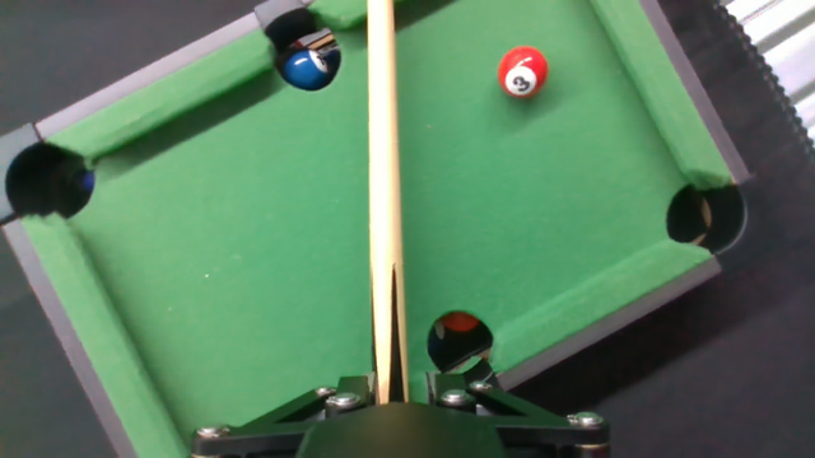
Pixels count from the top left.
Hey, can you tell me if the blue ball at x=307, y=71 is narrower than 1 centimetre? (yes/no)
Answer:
no
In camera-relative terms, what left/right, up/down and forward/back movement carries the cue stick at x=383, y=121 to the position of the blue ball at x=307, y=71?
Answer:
left 4.2 centimetres; up 3.1 centimetres; forward 2.8 centimetres
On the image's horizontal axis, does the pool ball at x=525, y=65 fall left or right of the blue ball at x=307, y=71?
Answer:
right
